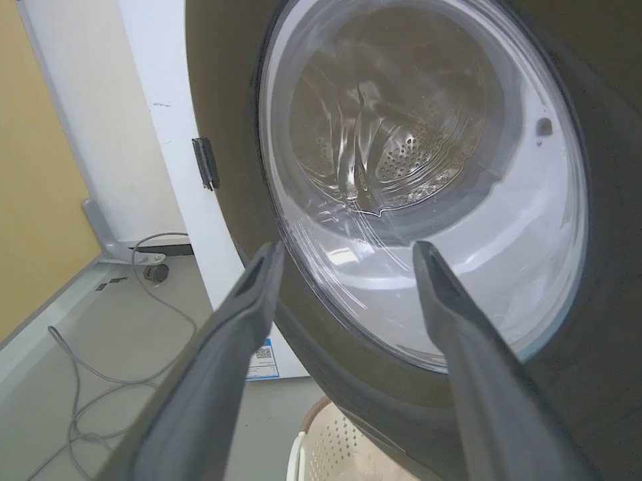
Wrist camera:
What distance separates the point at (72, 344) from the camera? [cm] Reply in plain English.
Roughly 86.1 centimeters.
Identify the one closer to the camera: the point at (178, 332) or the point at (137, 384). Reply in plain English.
The point at (137, 384) is closest.
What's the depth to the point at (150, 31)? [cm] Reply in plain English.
About 35.9 centimeters from the camera.
